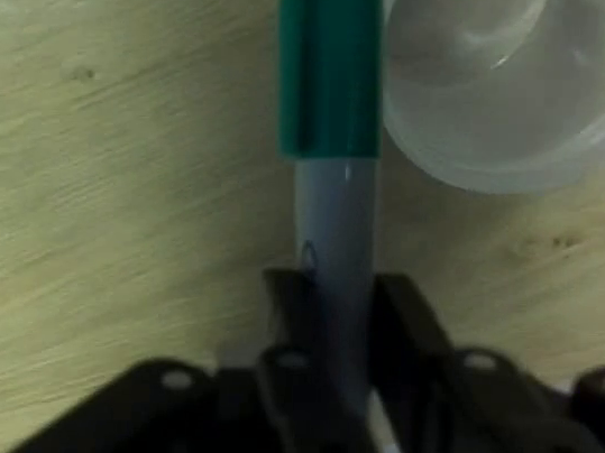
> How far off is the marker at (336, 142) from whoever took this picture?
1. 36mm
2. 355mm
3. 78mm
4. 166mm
4
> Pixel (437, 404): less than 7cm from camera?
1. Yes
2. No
2
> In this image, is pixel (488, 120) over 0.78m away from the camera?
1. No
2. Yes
1
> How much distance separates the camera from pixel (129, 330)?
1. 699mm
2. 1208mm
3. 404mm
3
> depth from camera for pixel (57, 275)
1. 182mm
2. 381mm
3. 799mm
2
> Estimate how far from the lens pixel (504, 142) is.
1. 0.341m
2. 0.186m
1
